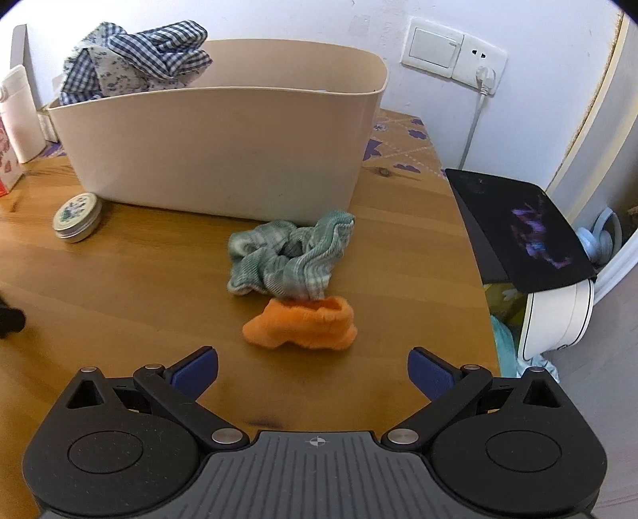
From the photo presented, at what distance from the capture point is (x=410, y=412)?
160mm

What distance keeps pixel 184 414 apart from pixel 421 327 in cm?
16.9

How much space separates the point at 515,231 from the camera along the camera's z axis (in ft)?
1.22

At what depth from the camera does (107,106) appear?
0.447 feet

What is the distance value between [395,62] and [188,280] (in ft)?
1.42

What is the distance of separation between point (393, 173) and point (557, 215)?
398 mm

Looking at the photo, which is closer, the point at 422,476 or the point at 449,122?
the point at 422,476

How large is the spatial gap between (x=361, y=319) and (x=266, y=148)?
0.409 feet

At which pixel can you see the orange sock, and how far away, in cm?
(303,327), 14.6 cm

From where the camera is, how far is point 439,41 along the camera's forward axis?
316 millimetres

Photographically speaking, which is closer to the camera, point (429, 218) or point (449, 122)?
point (429, 218)

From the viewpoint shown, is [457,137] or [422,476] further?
[457,137]

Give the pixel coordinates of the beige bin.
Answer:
(223, 147)

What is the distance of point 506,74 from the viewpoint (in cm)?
33.3

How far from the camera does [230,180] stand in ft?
0.62

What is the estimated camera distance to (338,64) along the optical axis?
0.27 metres

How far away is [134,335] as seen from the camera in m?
0.17

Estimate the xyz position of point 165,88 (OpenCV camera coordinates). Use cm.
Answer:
(-13.7, -17.2, 20.1)

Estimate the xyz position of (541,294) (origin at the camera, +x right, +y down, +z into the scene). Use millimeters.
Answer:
(327, 22, 346)

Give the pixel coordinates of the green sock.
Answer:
[287,259]
